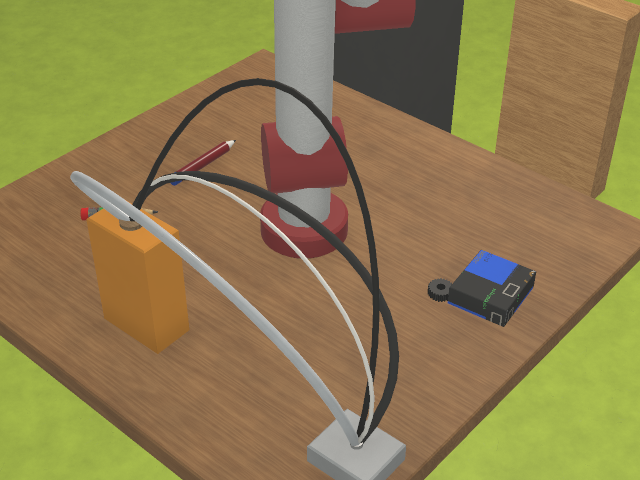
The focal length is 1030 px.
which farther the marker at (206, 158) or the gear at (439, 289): The marker.
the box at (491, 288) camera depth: 1.22 m.
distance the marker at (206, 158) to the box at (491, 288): 0.46 m.
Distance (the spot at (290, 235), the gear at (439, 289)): 0.20 m.
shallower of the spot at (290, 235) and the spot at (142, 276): The spot at (142, 276).
